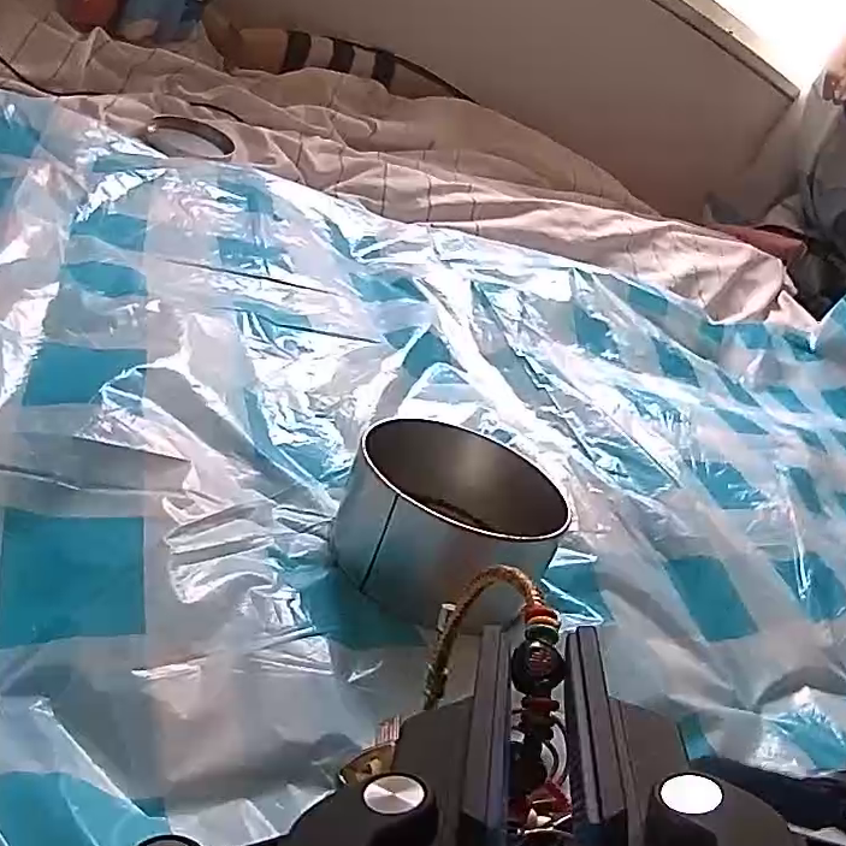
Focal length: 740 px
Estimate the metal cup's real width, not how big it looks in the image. 8.9 centimetres
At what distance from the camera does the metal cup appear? 36.1 centimetres
